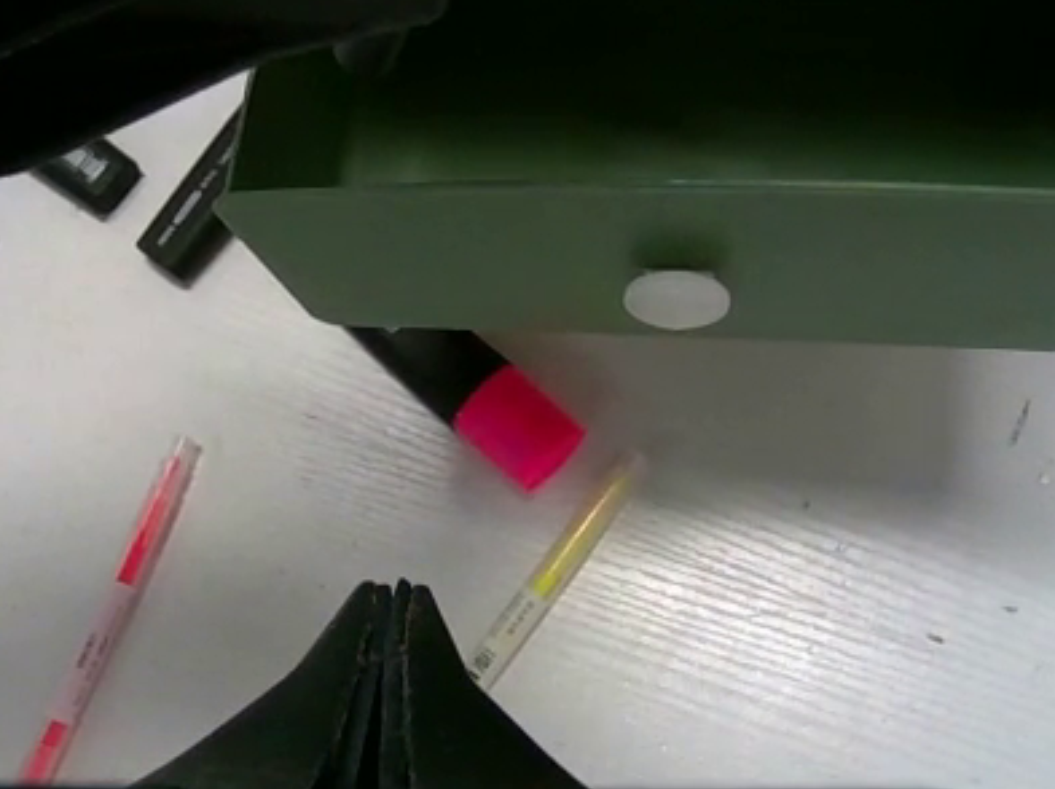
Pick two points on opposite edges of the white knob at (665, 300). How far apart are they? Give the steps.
Actual size ≈ 2.1 cm
Edge pixels: (624, 300), (731, 300)
Size in the image = 731 - 624 = 107 px
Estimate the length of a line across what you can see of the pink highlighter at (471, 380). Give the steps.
Actual size ≈ 2.7 cm
Edge pixels: (439, 418), (495, 353)
Size in the image = sqrt((495 - 439)^2 + (418 - 353)^2) = 86 px
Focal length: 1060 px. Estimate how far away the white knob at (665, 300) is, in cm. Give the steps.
Depth = focal length * actual size / size in the image = 1060 * 2.1 / 107 = 20.8 cm
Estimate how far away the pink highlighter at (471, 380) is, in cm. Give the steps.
Depth = focal length * actual size / size in the image = 1060 * 2.7 / 86 = 33.3 cm
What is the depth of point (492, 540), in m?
0.328
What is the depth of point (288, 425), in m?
0.353
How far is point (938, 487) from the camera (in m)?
0.304
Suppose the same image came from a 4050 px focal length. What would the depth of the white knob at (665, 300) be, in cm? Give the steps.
Depth = focal length * actual size / size in the image = 4050 * 2.1 / 107 = 79.5 cm
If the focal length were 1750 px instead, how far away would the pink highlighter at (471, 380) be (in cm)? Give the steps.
Depth = focal length * actual size / size in the image = 1750 * 2.7 / 86 = 54.9 cm
